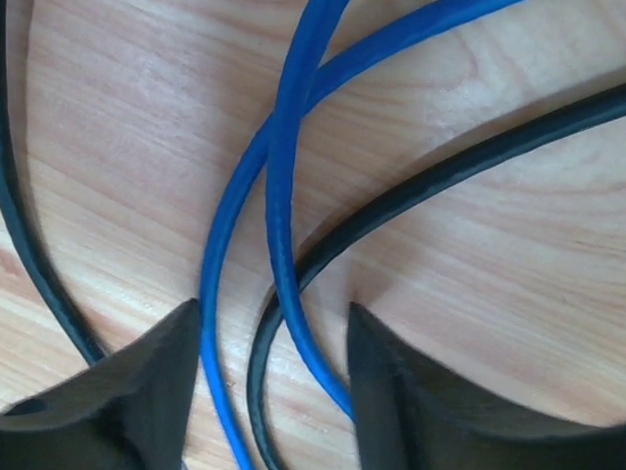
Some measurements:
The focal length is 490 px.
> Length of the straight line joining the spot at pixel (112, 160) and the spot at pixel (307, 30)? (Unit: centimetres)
6.1 centimetres
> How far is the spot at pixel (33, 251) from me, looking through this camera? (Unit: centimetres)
14.0 centimetres
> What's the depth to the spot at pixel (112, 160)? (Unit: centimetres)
12.5 centimetres
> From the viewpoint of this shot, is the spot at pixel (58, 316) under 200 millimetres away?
yes
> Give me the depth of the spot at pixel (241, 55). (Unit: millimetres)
110 millimetres
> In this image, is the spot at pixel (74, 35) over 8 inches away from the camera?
no
